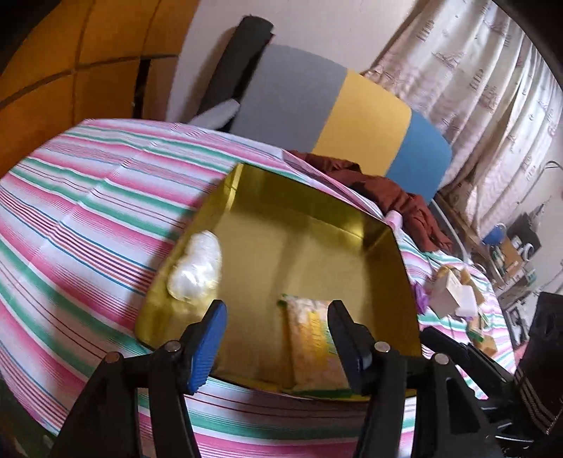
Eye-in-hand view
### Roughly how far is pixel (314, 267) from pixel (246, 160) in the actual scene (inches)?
Roughly 10.0 inches.

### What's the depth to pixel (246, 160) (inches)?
I'd estimate 15.7 inches.

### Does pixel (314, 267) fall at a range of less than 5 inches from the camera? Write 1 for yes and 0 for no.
0

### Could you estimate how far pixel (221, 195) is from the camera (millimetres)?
About 273 millimetres from the camera.

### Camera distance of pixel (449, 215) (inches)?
It's about 40.6 inches away.

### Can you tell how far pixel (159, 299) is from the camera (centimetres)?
I'd say 15.7 centimetres.

